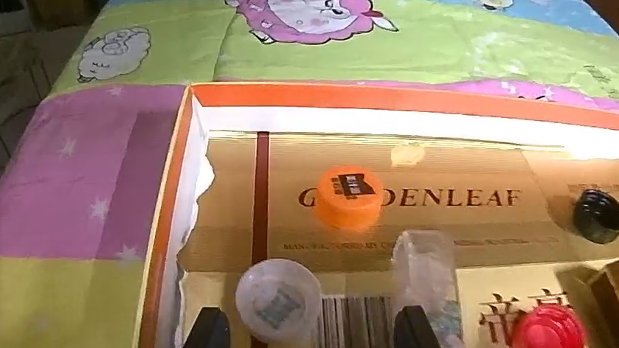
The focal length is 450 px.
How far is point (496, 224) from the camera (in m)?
0.207
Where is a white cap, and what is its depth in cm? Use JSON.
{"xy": [278, 302], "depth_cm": 16.0}
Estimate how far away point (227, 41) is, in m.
0.302
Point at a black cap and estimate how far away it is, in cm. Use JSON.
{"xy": [601, 211], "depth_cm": 20.1}
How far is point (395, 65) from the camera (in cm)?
29.8
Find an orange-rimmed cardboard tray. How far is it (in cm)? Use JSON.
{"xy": [417, 96], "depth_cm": 22.3}
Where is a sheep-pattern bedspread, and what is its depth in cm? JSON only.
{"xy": [321, 40], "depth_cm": 31.0}
